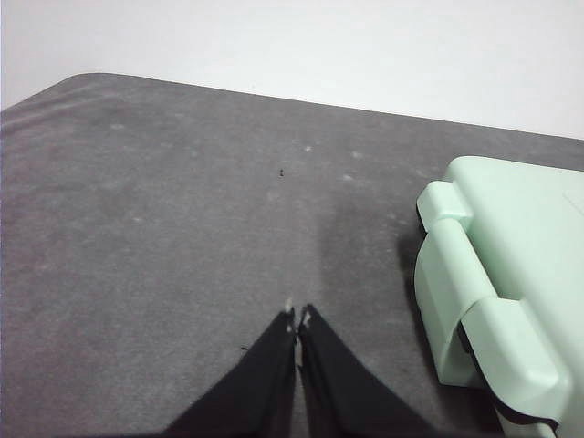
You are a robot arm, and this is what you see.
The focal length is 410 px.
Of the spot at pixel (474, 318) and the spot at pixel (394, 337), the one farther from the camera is the spot at pixel (394, 337).
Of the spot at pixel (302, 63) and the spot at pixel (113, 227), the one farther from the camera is the spot at pixel (302, 63).
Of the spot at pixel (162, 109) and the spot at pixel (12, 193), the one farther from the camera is the spot at pixel (162, 109).
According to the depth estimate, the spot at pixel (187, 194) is 39.7 centimeters from the camera.
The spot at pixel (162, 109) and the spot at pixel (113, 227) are 28.3 centimeters apart.
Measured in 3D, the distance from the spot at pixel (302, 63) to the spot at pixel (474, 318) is 55.3 centimeters.
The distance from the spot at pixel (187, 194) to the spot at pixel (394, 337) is 23.1 centimeters.
